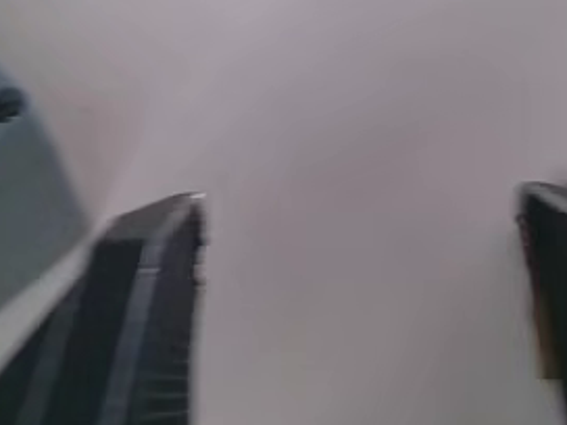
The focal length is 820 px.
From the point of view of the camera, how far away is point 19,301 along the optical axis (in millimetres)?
197

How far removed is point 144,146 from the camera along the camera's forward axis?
21.1cm

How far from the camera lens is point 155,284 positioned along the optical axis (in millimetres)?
75

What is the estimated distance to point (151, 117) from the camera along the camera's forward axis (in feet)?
0.705

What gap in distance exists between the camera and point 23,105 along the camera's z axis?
0.156m
